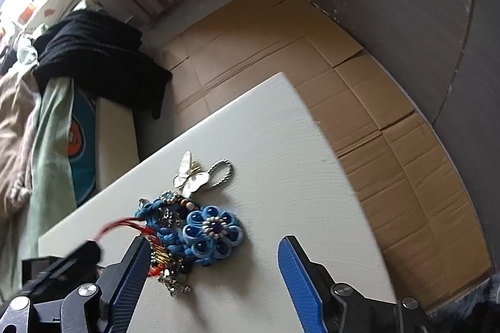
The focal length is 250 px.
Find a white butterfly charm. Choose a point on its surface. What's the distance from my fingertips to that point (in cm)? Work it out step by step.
Where the fingertips would meet: pixel (215, 246), depth ≈ 12.9 cm
White butterfly charm: pixel (190, 178), depth ≈ 19.9 cm
Ahead = object depth - fingertip depth = 19.9 - 12.9 = 7.0 cm
Right of the fingertips ≈ -2.0 cm
Down from the fingertips ≈ -3.6 cm
Straight-line distance = sqrt(ahead^2 + right^2 + down^2) = sqrt(7.0^2 + (-2.0)^2 + (-3.6)^2) = 8.1 cm
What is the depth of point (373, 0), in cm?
37.1
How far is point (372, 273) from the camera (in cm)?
11.3
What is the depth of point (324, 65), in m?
0.644
